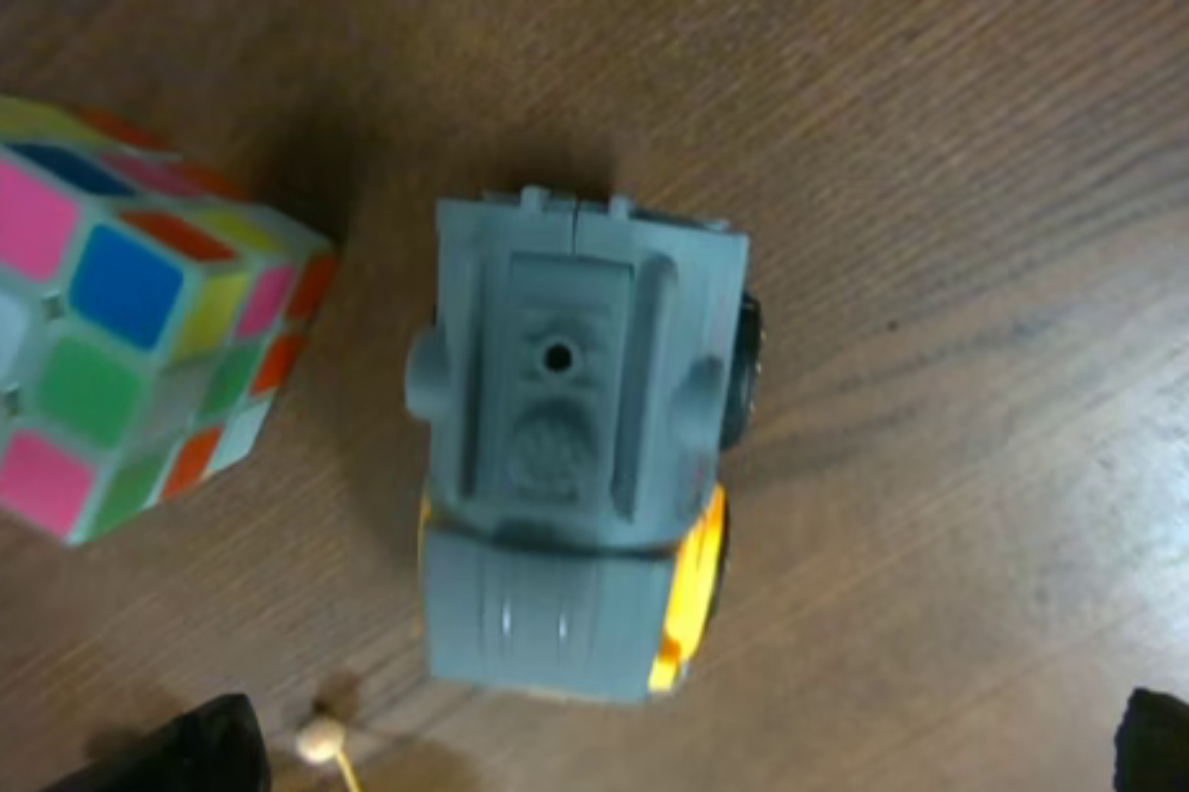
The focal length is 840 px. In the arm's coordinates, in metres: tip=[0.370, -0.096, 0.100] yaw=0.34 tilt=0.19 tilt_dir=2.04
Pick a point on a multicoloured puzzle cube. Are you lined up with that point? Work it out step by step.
Multicoloured puzzle cube: at (86, 295)
Where the gripper would land: (677, 598)
Gap right in the picture ≈ -0.095 m
Gap up in the picture ≈ 0.047 m
Picture right, in the arm's axes = (cos(yaw), sin(yaw)) = (cos(0.34), sin(0.34)) = (0.943, 0.333)
Picture up, in the arm's axes = (-sin(yaw), cos(yaw)) = (-0.333, 0.943)
Move = gap right · picture right + gap up · picture up = -0.095 · (0.943, 0.333) + 0.047 · (-0.333, 0.943) = (-0.105, 0.013) m
Goal = tip + move = (0.370, -0.096) + (-0.105, 0.013) = (0.265, -0.083) m
Distance to move = √((-0.105)² + 0.013²) = 0.106 m
Lined up (within 0.02 m)? 0.106 ≥ 0.02, so no
